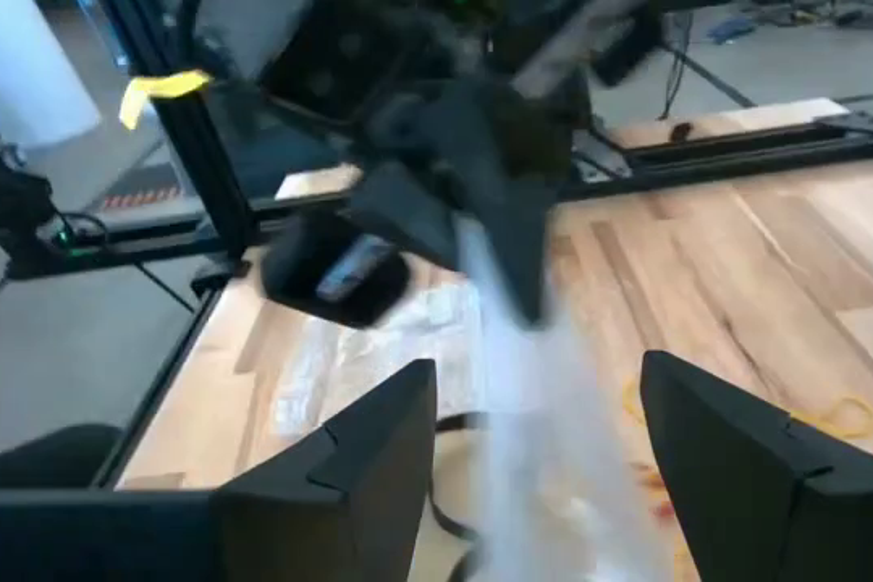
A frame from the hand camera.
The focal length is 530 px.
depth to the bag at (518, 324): 0.159 meters
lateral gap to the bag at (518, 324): Left 0.002 meters
